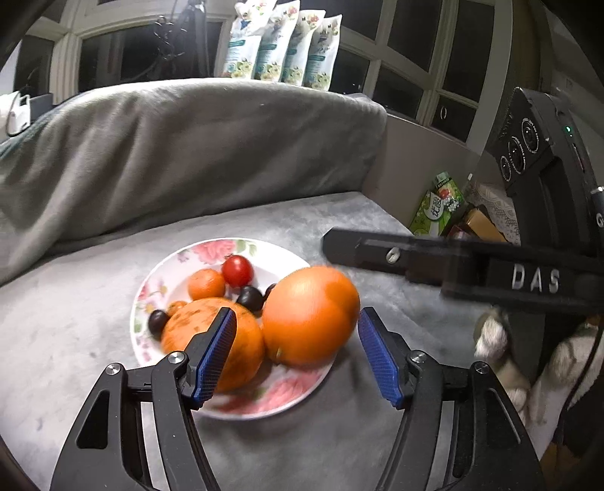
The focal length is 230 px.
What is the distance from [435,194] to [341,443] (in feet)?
2.429

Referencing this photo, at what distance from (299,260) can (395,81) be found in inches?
64.75

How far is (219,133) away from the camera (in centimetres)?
25.9

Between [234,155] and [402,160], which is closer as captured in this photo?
[234,155]

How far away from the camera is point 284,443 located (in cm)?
12.6

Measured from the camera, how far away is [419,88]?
51.47 inches

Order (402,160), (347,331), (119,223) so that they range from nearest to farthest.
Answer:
(347,331)
(119,223)
(402,160)

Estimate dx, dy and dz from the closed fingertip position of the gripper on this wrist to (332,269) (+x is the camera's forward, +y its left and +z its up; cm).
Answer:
(3.4, -2.5, 2.2)

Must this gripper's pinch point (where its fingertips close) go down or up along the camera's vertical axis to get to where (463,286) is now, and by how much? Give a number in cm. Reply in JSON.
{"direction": "up", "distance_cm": 2.4}

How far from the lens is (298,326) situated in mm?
134

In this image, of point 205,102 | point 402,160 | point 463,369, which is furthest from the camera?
point 402,160

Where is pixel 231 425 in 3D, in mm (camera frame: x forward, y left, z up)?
(131, 49, -128)

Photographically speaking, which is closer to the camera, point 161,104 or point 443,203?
point 161,104

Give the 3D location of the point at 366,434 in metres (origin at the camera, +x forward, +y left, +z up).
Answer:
(0.136, -0.055, -0.146)

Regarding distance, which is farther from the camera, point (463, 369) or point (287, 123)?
point (287, 123)

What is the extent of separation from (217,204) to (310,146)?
0.567 ft

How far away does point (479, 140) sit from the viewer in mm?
1172

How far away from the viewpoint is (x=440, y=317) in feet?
0.780

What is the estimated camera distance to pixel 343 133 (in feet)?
1.188

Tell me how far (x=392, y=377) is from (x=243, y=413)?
4.16 inches

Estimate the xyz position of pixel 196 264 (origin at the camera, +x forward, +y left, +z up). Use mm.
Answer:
(221, 103, -14)

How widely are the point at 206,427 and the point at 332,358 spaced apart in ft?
0.363

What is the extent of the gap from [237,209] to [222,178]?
0.199 ft

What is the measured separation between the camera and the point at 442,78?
1219 millimetres

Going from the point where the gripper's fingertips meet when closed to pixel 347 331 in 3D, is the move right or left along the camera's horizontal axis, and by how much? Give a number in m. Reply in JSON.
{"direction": "right", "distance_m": 0.033}

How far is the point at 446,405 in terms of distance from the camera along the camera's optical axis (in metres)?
0.154

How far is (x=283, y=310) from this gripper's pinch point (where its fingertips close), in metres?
0.013
